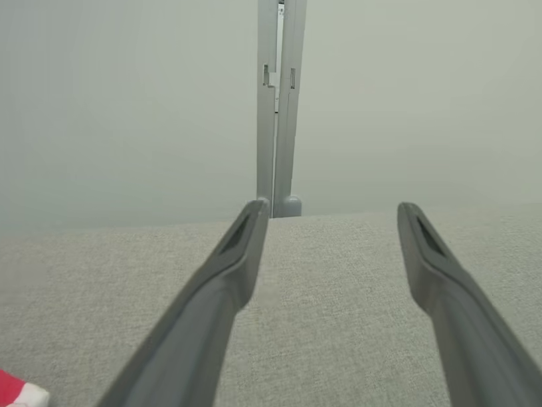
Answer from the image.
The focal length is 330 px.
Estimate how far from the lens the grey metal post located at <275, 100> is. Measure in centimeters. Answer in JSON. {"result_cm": 61.7}
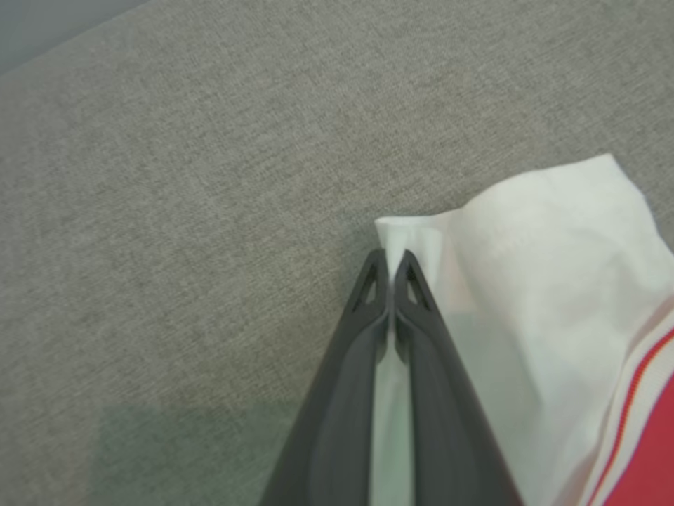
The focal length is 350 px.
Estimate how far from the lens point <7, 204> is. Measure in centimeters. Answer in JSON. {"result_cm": 12.8}
